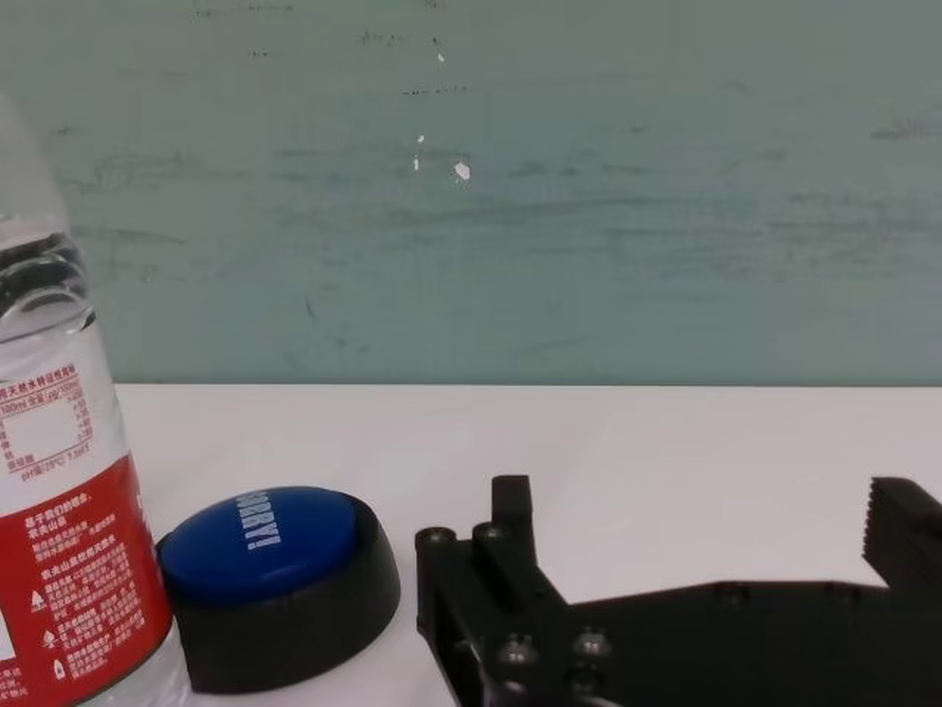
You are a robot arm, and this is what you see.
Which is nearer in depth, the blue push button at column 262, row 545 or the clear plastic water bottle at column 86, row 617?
clear plastic water bottle
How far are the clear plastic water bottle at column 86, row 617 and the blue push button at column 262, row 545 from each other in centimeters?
7.0
